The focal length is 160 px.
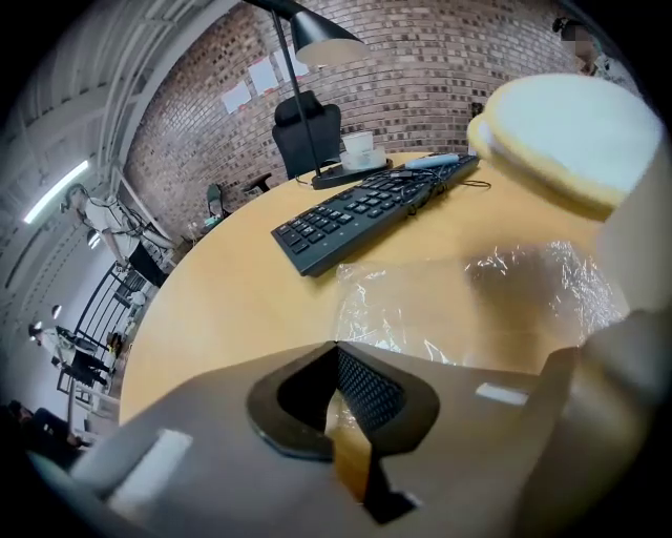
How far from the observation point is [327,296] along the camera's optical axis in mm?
146

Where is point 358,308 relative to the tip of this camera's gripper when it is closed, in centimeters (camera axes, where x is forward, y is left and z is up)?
(1.9, -1.2, 1.9)

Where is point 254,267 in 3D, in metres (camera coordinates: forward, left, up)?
(0.213, 0.115, 0.000)

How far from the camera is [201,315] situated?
0.593ft

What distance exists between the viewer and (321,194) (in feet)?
1.05

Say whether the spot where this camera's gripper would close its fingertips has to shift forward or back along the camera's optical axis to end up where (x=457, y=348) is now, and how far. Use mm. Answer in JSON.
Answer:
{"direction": "back", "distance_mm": 25}

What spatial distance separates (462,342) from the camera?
0.09 metres

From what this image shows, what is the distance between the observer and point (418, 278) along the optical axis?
0.13 m

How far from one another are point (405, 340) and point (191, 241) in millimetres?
4168

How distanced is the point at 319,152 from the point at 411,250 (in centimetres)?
111.6

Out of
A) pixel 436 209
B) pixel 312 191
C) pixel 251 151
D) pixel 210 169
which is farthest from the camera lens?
pixel 210 169

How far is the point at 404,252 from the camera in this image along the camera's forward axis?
156 mm

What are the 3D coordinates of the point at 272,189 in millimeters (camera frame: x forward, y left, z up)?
(490, 213, 267)

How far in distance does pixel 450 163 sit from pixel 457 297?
262 millimetres

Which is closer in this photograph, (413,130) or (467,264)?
(467,264)

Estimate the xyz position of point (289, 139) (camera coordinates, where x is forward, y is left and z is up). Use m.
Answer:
(0.922, 0.324, 0.913)

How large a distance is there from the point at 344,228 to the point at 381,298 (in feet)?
0.27

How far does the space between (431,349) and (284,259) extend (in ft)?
0.61

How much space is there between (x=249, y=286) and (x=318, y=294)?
102 millimetres

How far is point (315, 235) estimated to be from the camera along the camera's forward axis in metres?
0.17

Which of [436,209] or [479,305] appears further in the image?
[436,209]

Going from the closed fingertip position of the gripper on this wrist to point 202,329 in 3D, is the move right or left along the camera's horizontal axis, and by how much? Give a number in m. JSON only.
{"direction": "left", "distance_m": 0.181}

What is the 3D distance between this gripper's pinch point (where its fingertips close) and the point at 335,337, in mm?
11

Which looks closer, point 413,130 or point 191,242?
point 413,130

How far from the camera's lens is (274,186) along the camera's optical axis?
63.69 inches

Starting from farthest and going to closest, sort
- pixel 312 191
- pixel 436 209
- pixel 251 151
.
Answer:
1. pixel 251 151
2. pixel 312 191
3. pixel 436 209

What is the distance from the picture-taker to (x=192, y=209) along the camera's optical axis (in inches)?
81.56
